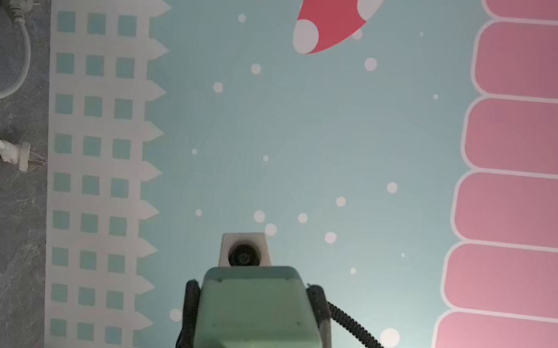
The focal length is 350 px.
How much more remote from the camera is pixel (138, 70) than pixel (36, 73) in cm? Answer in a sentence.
In this image, pixel (138, 70) is behind pixel (36, 73) by roughly 10.4 centimetres.
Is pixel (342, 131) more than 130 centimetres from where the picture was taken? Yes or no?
no
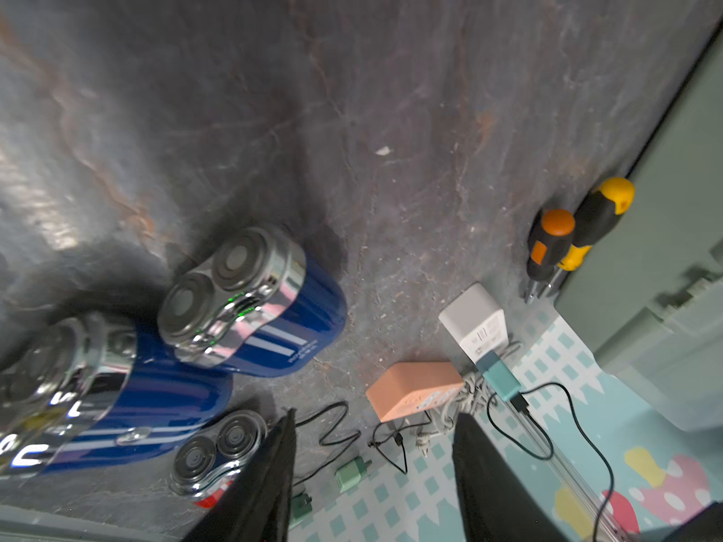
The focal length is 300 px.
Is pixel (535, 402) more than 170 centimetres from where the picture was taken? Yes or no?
no
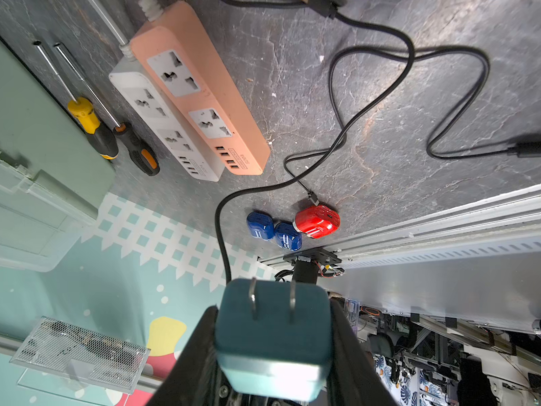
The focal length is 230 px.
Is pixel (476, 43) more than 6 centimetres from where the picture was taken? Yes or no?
yes
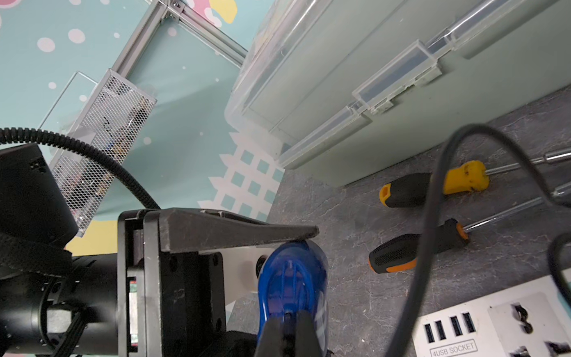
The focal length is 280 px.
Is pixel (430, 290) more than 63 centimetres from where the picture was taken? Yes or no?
no
